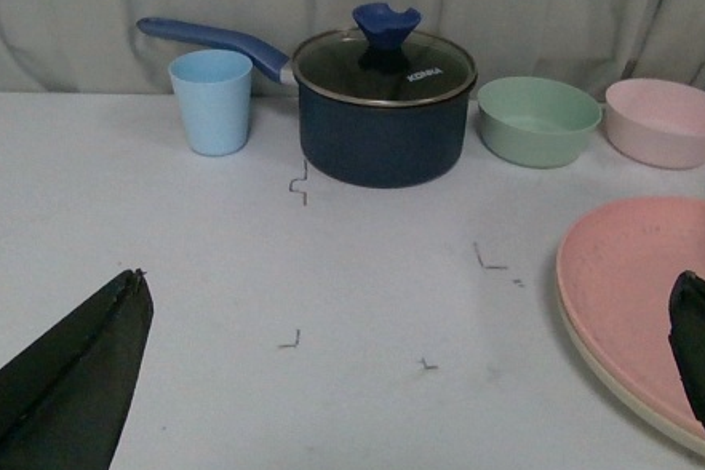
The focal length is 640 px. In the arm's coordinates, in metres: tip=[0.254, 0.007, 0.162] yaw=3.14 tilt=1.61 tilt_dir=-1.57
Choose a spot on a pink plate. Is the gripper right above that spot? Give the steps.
Pink plate: pixel (624, 253)
Spot straight below the gripper: below the image
Gap right in the image ~ 0.216 m
Gap up in the image ~ 0.302 m
Image right, in the arm's axes = (cos(yaw), sin(yaw)) = (cos(3.14), sin(3.14)) = (-1.000, 0.002)
Image up, in the arm's axes = (-sin(yaw), cos(yaw)) = (-0.002, -1.000)
Move = gap right * image right + gap up * image up = 0.216 * (-1.000, 0.002) + 0.302 * (-0.002, -1.000) = (-0.217, -0.302) m
New position = tip + move = (0.254, 0.007) + (-0.217, -0.302) = (0.037, -0.295) m
Length of the move = sqrt((-0.217)**2 + (-0.302)**2) = 0.372 m
Lined up (within 0.02 m)? 0.372 >= 0.02, so no
